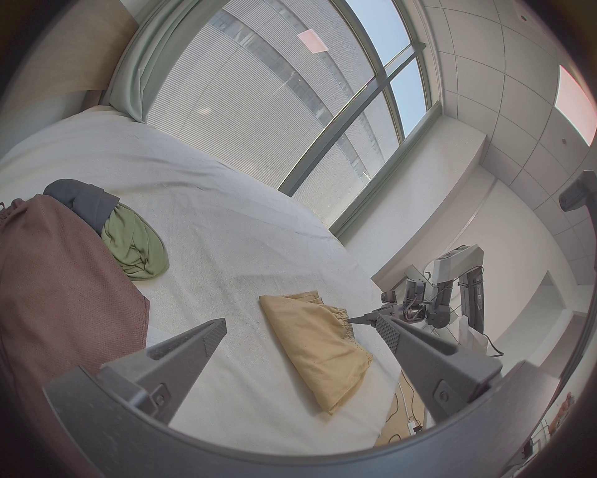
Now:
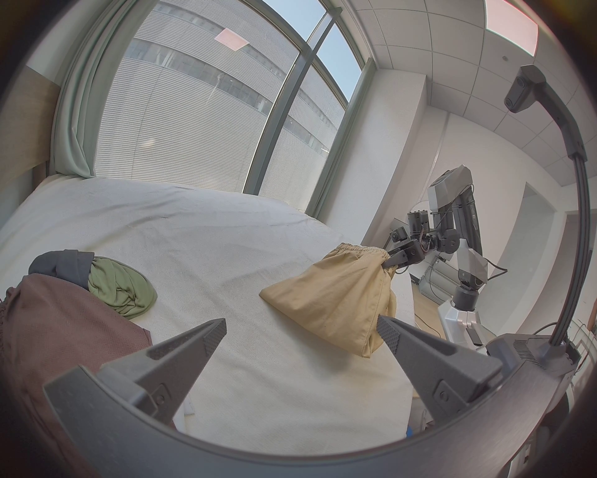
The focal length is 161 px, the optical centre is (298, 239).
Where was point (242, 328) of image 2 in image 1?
[242, 329]
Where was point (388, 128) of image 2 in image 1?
[435, 175]
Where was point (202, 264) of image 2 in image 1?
[222, 249]
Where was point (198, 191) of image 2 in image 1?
[238, 174]
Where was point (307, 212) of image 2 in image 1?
[331, 229]
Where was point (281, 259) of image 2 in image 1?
[297, 270]
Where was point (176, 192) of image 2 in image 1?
[218, 167]
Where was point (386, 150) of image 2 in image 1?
[426, 196]
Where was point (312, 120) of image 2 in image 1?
[366, 144]
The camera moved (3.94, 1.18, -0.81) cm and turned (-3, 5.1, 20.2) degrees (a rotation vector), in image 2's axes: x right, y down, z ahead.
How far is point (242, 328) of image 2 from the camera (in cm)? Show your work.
Same point in image 1: (242, 329)
Lens distortion: too large to triangulate
Estimated depth ~ 25.7 cm
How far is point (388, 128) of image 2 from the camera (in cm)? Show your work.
Same point in image 1: (435, 175)
Lens distortion: too large to triangulate
Estimated depth ~ 168.0 cm
